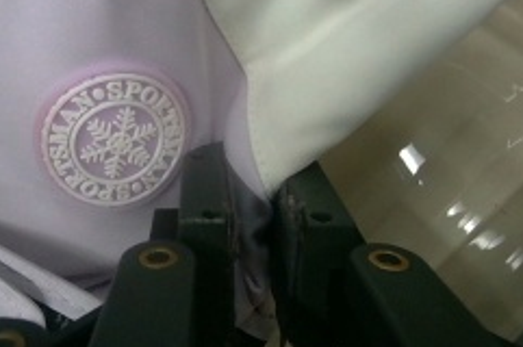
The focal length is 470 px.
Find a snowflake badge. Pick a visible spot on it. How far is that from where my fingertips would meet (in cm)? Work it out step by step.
Where the fingertips would meet: at (235, 200), depth ≈ 11.2 cm
Snowflake badge: at (113, 126), depth ≈ 8.2 cm
Ahead = object depth − fingertip depth = 8.2 − 11.2 = -3.0 cm
Right of the fingertips ≈ -2.4 cm
Down from the fingertips ≈ -1.5 cm
Straight-line distance = √(ahead² + right² + down²) = √((-3.0)² + (-2.4)² + (-1.5)²) = 4.1 cm
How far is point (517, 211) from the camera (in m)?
0.146
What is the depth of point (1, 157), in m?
0.081
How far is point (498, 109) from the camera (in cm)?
15.4
